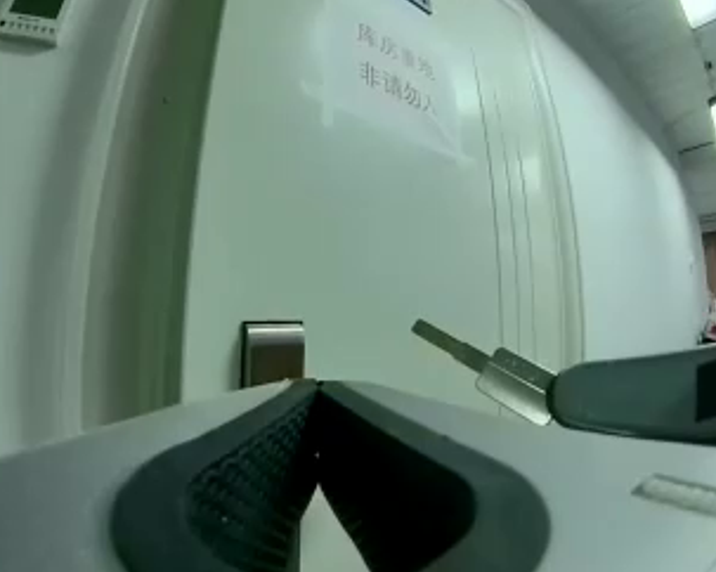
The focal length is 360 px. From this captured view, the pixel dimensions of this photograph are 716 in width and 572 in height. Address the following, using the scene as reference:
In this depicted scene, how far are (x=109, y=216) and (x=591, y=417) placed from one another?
1.314 ft

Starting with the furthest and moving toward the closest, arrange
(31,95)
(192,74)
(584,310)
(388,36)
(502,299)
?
(584,310)
(502,299)
(388,36)
(192,74)
(31,95)

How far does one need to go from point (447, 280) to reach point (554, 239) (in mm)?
471

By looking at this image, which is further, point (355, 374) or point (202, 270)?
point (355, 374)

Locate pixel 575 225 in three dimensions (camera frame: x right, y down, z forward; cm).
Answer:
(60.4, -14.4, 92.2)

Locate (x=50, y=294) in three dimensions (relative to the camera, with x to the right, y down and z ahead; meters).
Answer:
(-0.297, 0.022, 0.279)

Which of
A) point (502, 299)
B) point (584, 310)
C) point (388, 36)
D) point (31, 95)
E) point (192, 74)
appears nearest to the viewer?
point (31, 95)

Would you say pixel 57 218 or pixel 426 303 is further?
pixel 426 303

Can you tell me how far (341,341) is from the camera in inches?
16.44

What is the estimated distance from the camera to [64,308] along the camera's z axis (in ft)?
0.930

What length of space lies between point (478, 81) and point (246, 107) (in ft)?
1.882

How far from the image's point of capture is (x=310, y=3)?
394 mm

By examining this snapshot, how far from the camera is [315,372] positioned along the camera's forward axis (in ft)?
1.288

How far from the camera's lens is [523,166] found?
2.549ft

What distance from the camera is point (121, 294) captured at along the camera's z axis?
0.313 metres

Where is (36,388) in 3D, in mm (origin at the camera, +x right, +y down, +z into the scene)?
(-304, 118, 271)

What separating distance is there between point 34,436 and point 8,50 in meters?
0.418

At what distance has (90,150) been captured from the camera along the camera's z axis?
28.6 cm

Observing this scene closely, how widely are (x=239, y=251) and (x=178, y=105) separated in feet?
0.641

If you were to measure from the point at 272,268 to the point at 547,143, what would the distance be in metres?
0.890

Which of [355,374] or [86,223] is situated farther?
[355,374]

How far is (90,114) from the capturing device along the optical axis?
11.28 inches

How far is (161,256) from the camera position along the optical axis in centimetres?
33.8
